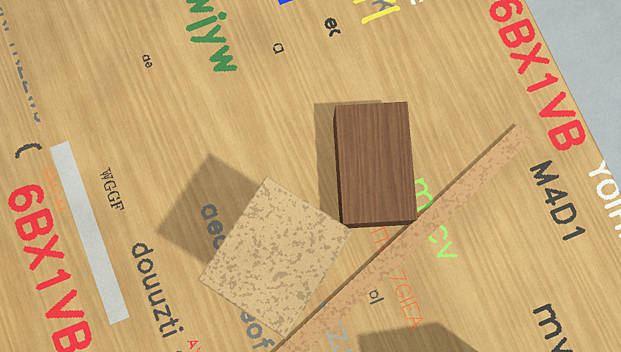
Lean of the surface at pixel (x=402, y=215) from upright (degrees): 90
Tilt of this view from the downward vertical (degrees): 9
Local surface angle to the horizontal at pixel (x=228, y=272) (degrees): 0
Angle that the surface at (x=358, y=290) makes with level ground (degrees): 0
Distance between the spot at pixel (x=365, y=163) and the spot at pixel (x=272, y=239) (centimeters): 11
